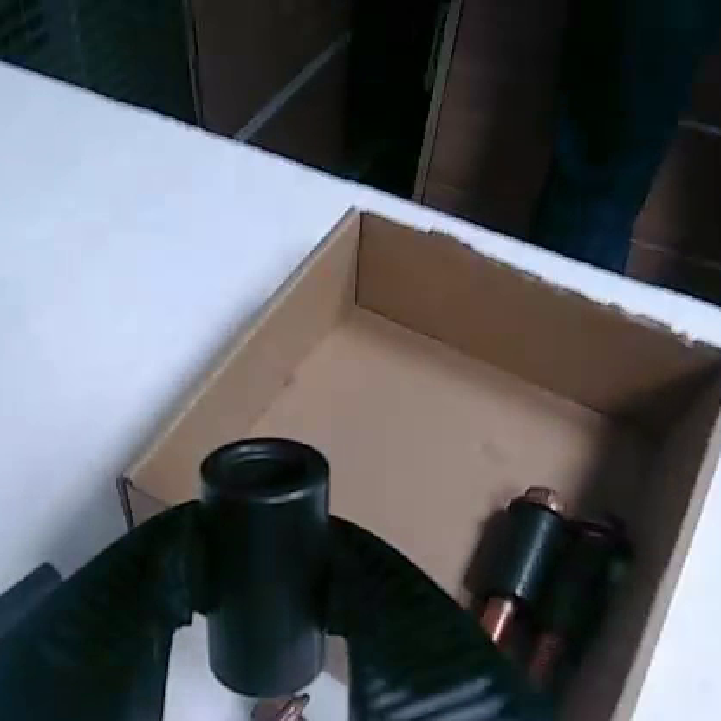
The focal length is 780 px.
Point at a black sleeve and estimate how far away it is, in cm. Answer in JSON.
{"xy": [264, 553], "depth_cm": 12.4}
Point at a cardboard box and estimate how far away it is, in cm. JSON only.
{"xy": [538, 347], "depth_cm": 31.8}
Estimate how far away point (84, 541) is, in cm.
27.5
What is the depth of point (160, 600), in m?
0.11
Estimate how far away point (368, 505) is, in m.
0.29
